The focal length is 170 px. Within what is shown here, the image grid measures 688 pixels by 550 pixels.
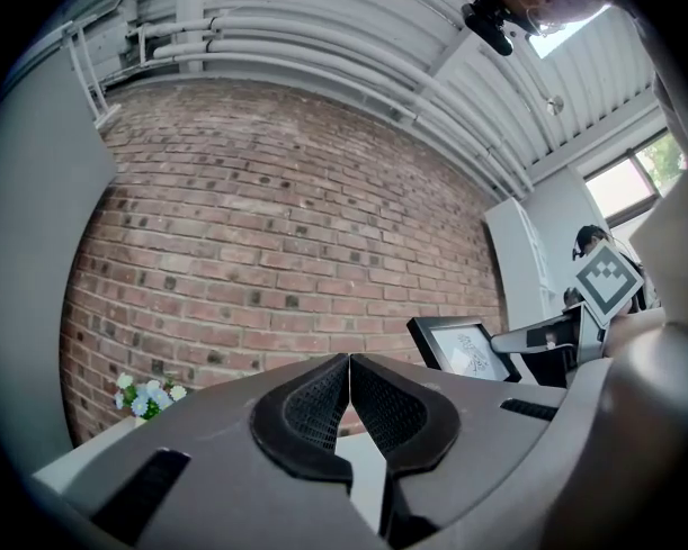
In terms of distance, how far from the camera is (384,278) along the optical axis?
61.1 centimetres

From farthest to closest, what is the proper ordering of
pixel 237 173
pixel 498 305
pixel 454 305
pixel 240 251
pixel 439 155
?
pixel 439 155
pixel 498 305
pixel 454 305
pixel 237 173
pixel 240 251

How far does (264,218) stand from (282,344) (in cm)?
38.5

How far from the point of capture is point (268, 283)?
1.505 ft

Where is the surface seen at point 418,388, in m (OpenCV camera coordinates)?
(0.032, 0.049, 0.063)

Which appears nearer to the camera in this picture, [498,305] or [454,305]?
[454,305]

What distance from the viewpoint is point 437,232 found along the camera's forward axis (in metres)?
0.81

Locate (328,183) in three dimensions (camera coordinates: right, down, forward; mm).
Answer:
(-63, -362, 624)

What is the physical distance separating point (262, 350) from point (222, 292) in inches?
7.47

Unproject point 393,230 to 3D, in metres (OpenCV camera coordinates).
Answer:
(0.209, -0.190, 0.690)

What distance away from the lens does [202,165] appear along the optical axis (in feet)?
1.47

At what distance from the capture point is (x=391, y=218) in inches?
27.66

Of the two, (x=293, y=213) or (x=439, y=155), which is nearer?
(x=293, y=213)

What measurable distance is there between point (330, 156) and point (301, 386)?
0.84 m

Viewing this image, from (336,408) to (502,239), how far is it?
1420mm

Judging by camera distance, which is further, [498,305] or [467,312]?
[498,305]

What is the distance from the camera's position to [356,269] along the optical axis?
1.894 ft

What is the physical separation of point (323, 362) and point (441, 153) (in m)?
1.83

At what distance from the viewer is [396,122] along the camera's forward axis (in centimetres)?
104.1

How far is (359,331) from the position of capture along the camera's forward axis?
0.53 metres

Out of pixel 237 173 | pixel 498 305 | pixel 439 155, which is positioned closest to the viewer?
pixel 237 173

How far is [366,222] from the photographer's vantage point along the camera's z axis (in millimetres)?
645

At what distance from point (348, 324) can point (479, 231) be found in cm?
121.6
